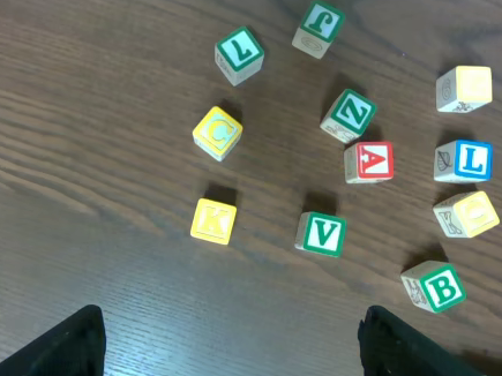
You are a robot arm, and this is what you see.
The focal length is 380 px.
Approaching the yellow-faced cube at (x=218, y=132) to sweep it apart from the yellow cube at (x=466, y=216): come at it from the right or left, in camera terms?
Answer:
Right.
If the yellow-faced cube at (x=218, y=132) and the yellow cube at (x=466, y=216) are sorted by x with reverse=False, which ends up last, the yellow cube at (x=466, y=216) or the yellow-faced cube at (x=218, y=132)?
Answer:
The yellow cube.
